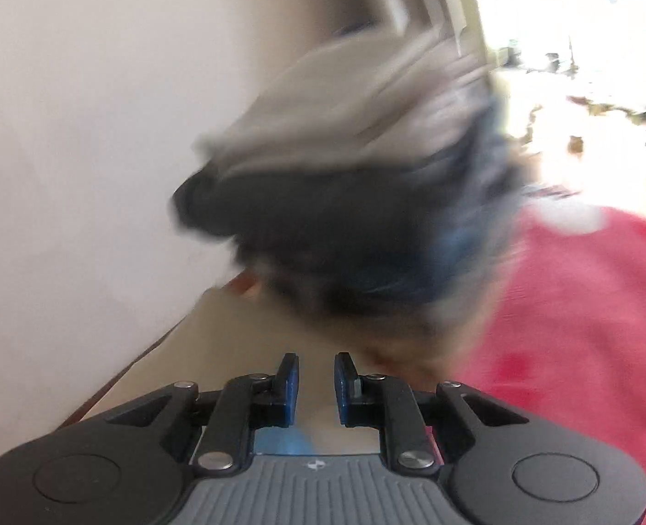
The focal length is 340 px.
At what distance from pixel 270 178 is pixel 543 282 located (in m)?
0.246

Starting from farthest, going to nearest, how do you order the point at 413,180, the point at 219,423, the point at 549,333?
the point at 549,333 > the point at 413,180 > the point at 219,423

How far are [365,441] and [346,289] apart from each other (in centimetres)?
9.4

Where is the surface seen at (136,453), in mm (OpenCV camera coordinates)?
(-35, 35, 50)

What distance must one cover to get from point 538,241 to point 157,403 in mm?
347

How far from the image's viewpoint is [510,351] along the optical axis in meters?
0.227

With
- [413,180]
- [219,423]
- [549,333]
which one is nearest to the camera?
[219,423]

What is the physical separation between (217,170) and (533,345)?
0.279 metres

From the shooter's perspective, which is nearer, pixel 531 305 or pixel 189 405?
pixel 189 405

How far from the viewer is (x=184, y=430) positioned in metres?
0.069

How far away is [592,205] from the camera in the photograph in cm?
31.7

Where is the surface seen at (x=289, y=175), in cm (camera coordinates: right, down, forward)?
(-2.1, -5.3, 20.4)

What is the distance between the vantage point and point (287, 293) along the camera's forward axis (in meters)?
0.263

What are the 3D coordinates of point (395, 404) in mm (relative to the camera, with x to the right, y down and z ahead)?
(18, 35, 78)

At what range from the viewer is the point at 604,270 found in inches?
9.74

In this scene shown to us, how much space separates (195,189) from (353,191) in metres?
0.138

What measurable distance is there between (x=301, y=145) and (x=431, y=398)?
0.551 feet

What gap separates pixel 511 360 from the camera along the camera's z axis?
0.727ft

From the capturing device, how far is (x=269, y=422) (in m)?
0.086

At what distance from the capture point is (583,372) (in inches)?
7.56

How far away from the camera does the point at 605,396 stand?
171 mm

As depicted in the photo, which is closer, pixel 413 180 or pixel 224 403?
pixel 224 403

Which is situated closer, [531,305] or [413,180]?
[413,180]
